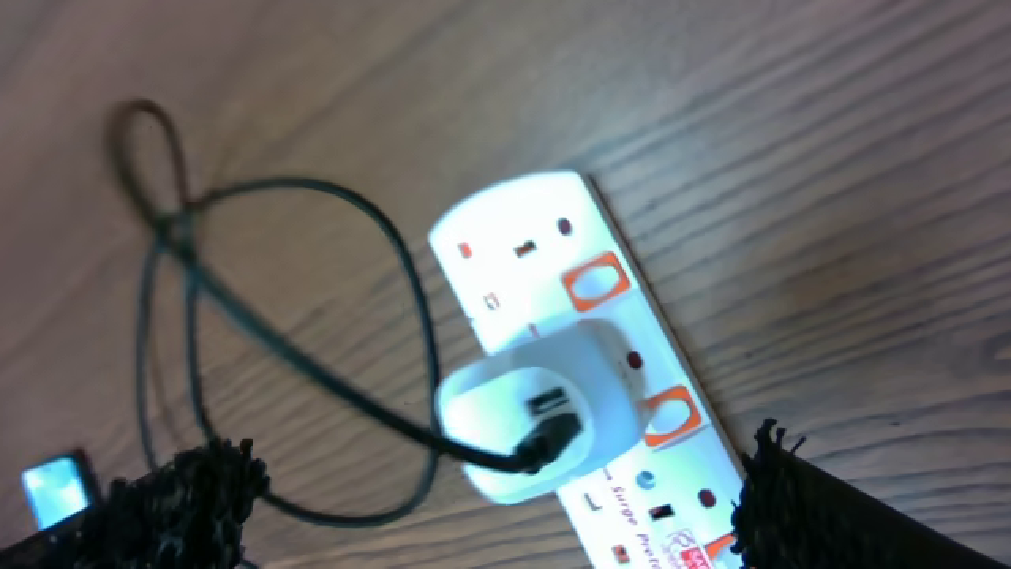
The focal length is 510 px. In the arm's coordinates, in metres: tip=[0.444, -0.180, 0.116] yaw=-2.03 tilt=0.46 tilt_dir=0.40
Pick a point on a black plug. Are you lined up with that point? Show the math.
Black plug: pixel (542, 444)
Going straight down, the gripper lands at: (581, 368)
Gap right in the image ≈ -0.006 m
Gap up in the image ≈ -0.017 m
Image right, in the arm's axes = (cos(yaw), sin(yaw)) = (cos(-2.03), sin(-2.03)) = (-0.443, -0.896)
Image up, in the arm's axes = (-sin(yaw), cos(yaw)) = (0.896, -0.443)
Move = gap right × image right + gap up × image up = -0.006 × (-0.443, -0.896) + (-0.017) × (0.896, -0.443) = (-0.013, 0.013) m
Goal = tip + move = (0.444, -0.180) + (-0.013, 0.013) = (0.431, -0.167) m
Length of the move = √((-0.013)² + 0.013²) = 0.018 m
Lined up (within 0.02 m)? 0.018 < 0.02, so yes
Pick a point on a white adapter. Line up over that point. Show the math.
White adapter: pixel (559, 376)
Going straight down, the gripper lands at: (581, 368)
Gap right in the image ≈ -0.006 m
Gap up in the image ≈ -0.003 m
Image right, in the arm's axes = (cos(yaw), sin(yaw)) = (cos(-2.03), sin(-2.03)) = (-0.443, -0.896)
Image up, in the arm's axes = (-sin(yaw), cos(yaw)) = (0.896, -0.443)
Move = gap right × image right + gap up × image up = -0.006 × (-0.443, -0.896) + (-0.003) × (0.896, -0.443) = (0.000, 0.007) m
Goal = tip + move = (0.444, -0.180) + (0.000, 0.007) = (0.444, -0.173) m
Length of the move = √(0.000² + 0.007²) = 0.007 m
Lined up already (within 0.02 m)? 0.007 < 0.02, so yes
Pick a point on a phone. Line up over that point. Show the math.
Phone: pixel (60, 487)
Going straight down, the gripper lands at: (581, 368)
Gap right in the image ≈ -0.390 m
Gap up in the image ≈ -0.149 m
Image right, in the arm's axes = (cos(yaw), sin(yaw)) = (cos(-2.03), sin(-2.03)) = (-0.443, -0.896)
Image up, in the arm's axes = (-sin(yaw), cos(yaw)) = (0.896, -0.443)
Move = gap right × image right + gap up × image up = -0.390 × (-0.443, -0.896) + (-0.149) × (0.896, -0.443) = (0.039, 0.415) m
Goal = tip + move = (0.444, -0.180) + (0.039, 0.415) = (0.483, 0.235) m
Length of the move = √(0.039² + 0.415²) = 0.417 m
Lined up already (within 0.02 m)? 0.417 ≥ 0.02, so no
